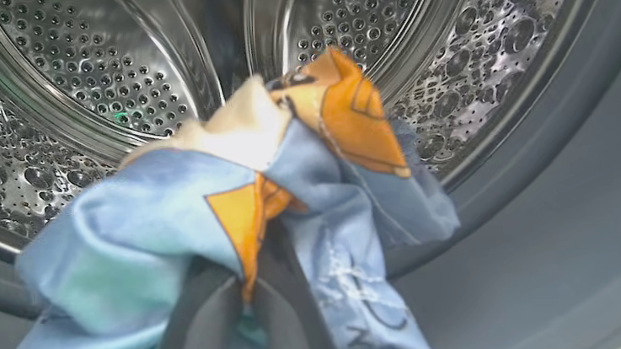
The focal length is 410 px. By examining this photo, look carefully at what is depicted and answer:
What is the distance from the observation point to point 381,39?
43.9cm

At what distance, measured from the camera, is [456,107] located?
0.353 m

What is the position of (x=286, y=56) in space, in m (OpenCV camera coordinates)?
(-0.026, -0.123, 0.432)

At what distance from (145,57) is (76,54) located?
0.232ft

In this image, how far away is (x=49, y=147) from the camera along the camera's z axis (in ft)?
1.199

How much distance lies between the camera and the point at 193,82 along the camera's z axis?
42.3 cm

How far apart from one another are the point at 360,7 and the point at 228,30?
13.2 centimetres

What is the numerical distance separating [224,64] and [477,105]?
0.235 m

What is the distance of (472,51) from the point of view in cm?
35.9

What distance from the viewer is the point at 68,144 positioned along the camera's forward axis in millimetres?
385

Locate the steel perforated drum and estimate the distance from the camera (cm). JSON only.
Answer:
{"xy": [67, 31], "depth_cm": 37.6}

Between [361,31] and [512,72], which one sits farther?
[361,31]

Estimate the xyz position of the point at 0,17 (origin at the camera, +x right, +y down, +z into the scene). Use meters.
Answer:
(-0.301, -0.155, 0.353)

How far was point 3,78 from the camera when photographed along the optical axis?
0.361m

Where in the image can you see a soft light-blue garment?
[169, 217]

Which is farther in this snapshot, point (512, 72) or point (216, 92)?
point (216, 92)

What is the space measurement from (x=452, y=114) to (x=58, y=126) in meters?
0.371

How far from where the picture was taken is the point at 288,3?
1.339 feet
